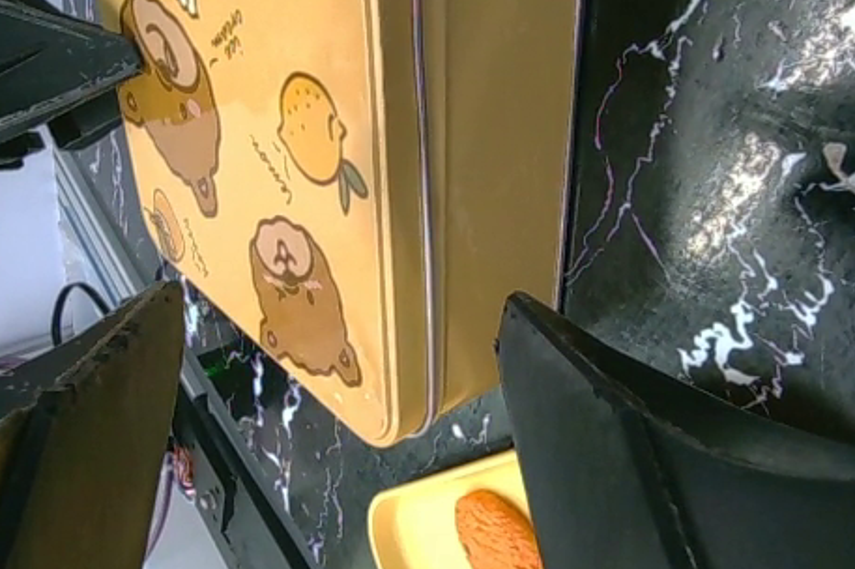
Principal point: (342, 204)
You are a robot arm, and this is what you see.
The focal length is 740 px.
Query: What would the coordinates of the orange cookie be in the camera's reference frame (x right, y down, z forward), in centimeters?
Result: (5.2, 11.3, 25.0)
